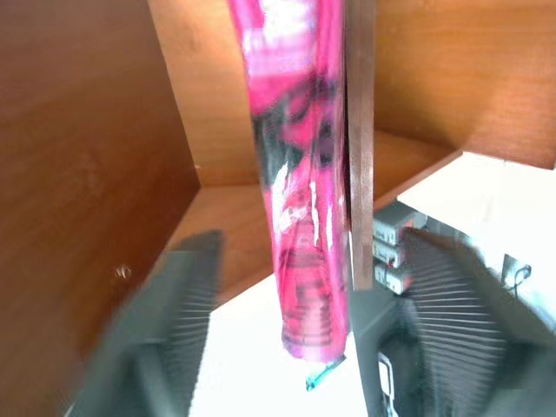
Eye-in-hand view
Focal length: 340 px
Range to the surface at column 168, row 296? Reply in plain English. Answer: From the viewpoint of this photo, the surface at column 168, row 296 is 0.077 m away.
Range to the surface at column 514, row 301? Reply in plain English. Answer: From the viewpoint of this photo, the surface at column 514, row 301 is 0.071 m away.
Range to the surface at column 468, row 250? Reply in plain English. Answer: From the viewpoint of this photo, the surface at column 468, row 250 is 0.085 m away.
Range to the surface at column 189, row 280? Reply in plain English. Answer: From the viewpoint of this photo, the surface at column 189, row 280 is 0.083 m away.
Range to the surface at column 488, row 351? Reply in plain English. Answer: From the viewpoint of this photo, the surface at column 488, row 351 is 0.070 m away.
